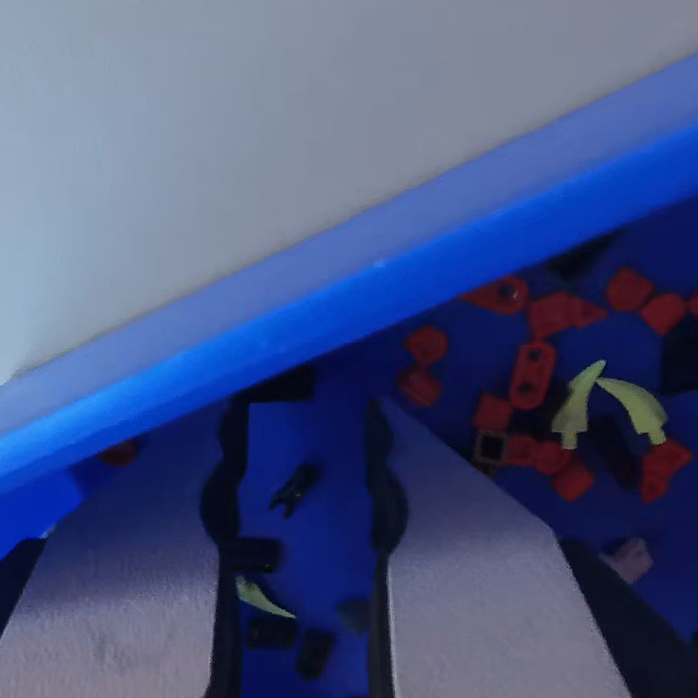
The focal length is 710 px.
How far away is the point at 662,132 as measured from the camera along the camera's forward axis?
0.053 metres

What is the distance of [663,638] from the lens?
0.077m

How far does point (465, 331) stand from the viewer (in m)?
0.159

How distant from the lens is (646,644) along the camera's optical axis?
0.252ft

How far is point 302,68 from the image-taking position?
0.480 ft

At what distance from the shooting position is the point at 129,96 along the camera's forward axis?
5.76 inches

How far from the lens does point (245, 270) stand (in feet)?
0.502

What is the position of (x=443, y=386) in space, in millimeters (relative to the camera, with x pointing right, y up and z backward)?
(21, -10, -163)

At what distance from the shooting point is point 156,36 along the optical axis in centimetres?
14.4

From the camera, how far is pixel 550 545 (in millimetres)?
91
